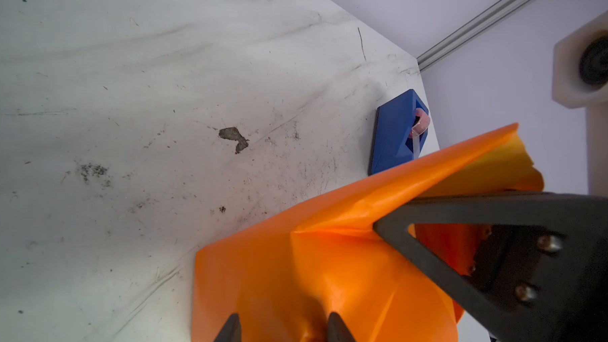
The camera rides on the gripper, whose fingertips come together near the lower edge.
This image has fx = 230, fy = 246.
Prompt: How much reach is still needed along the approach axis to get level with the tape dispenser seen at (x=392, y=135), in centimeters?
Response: Around 30.6 cm forward.

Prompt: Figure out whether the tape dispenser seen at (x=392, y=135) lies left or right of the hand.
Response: Right, no doubt.

